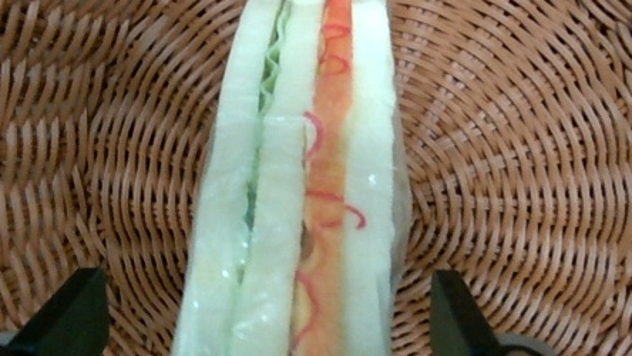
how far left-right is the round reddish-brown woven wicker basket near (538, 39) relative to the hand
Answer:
94 mm right
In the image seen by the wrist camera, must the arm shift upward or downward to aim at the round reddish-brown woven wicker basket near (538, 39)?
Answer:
up
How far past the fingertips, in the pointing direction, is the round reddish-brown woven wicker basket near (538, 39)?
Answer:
48 mm
